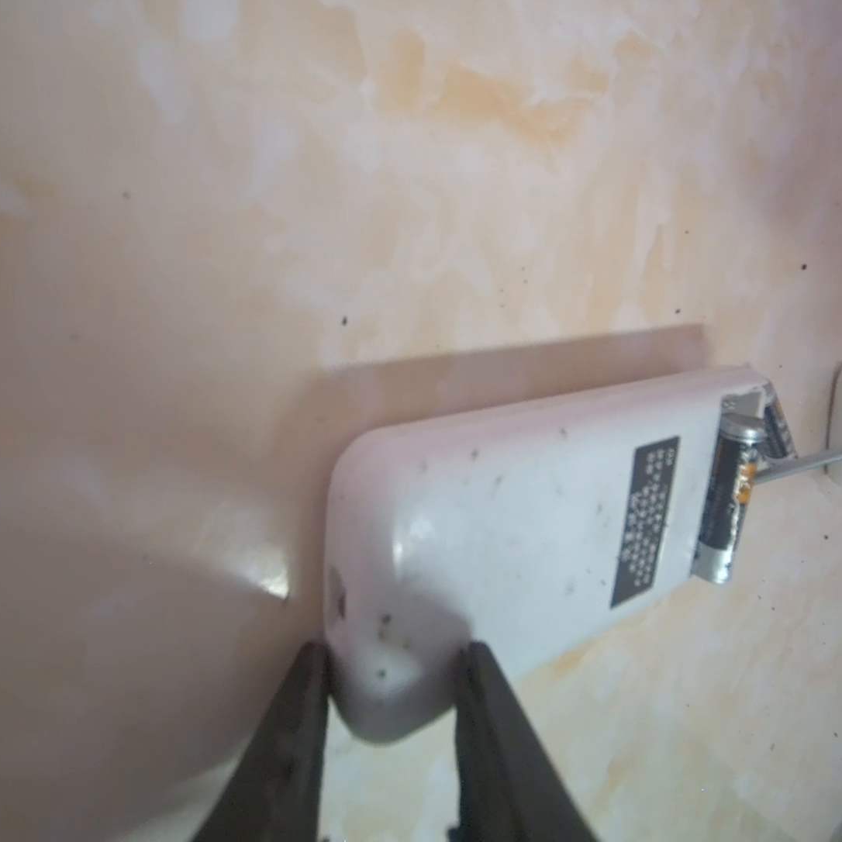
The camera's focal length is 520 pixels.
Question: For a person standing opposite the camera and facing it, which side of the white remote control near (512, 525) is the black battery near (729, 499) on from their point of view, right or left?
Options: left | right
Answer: left

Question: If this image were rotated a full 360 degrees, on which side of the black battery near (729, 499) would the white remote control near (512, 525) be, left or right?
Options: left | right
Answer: left

